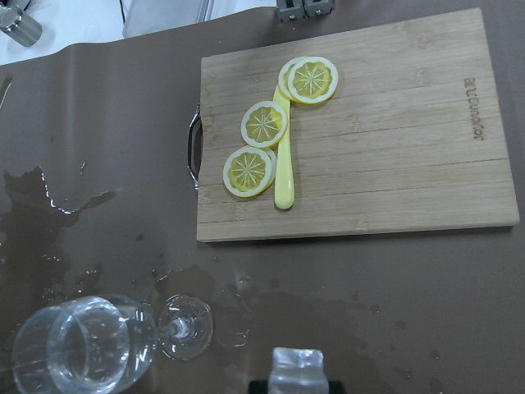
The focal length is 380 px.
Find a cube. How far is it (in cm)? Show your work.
Pixel: (298, 365)
Edges: (271, 370), (323, 370)
Apparent size = 323 − 271 = 52 px
Real size ≈ 2.1 cm
Depth = focal length × real size ÷ apparent size = 380 × 2.1 ÷ 52 = 15.3 cm
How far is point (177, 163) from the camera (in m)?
0.48
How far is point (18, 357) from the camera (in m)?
0.25
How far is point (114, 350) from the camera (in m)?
0.26
